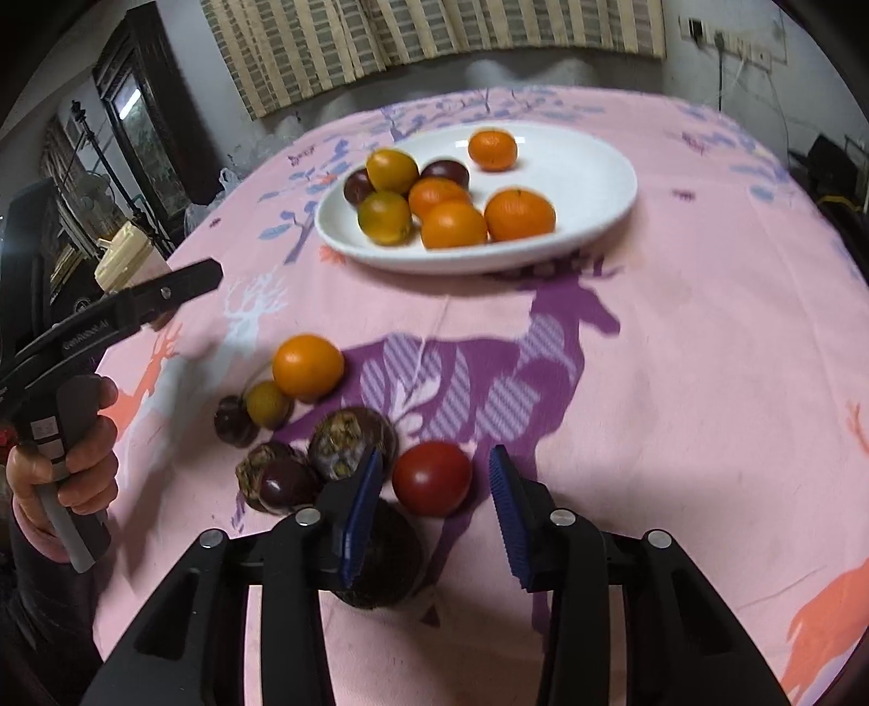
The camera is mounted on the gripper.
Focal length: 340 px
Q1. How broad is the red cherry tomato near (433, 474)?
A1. Close to 3 cm.

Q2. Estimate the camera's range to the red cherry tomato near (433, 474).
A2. 12 cm, roughly.

